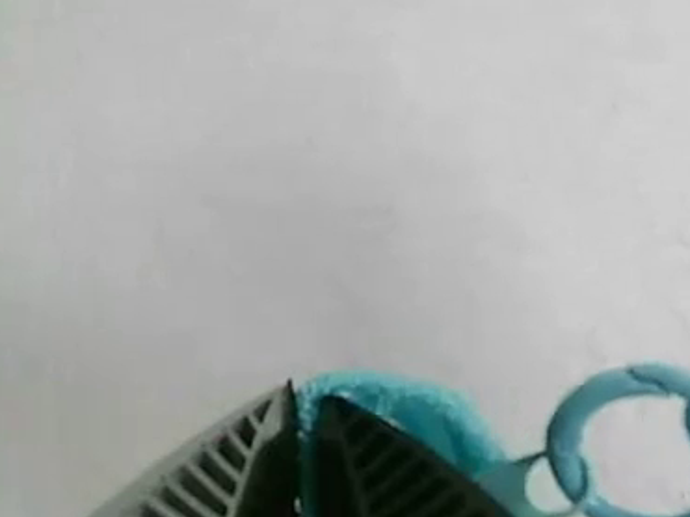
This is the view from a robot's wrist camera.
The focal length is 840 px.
Question: Depth to point x=166, y=354, please.
Answer: From the lens, point x=166, y=354 is about 28.8cm away.

Question: From the camera, how far is point x=545, y=350?
Answer: In this image, the depth of point x=545, y=350 is roughly 29.8cm.

Question: please estimate depth for point x=225, y=317
Answer: The distance from the camera to point x=225, y=317 comes out to 29.0cm.

Question: Estimate the camera's range to point x=640, y=32.
Answer: The z-distance from the camera to point x=640, y=32 is 30.9cm.

Question: From the camera, how far is point x=413, y=240?
Answer: Point x=413, y=240 appears at a camera distance of 29.7cm.

Question: Estimate depth: point x=224, y=352.
Answer: The estimated depth of point x=224, y=352 from the camera is 28.9cm.

